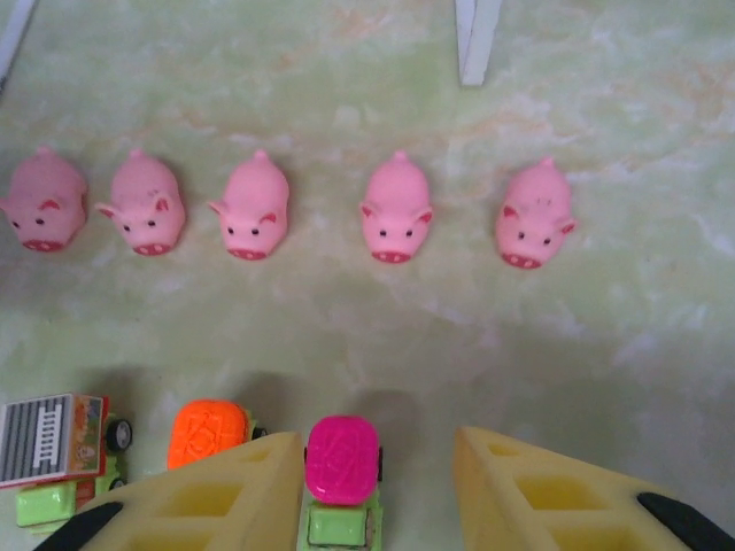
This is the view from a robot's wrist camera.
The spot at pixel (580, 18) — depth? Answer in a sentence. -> The camera is separated from the spot at pixel (580, 18) by 26.7 cm.
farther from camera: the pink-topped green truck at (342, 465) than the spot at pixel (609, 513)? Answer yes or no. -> yes
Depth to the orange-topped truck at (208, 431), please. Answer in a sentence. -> Measured from the camera, the orange-topped truck at (208, 431) is 15.6 cm away.
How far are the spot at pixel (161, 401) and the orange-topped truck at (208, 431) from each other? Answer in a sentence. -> The distance of the spot at pixel (161, 401) from the orange-topped truck at (208, 431) is about 5.3 cm.
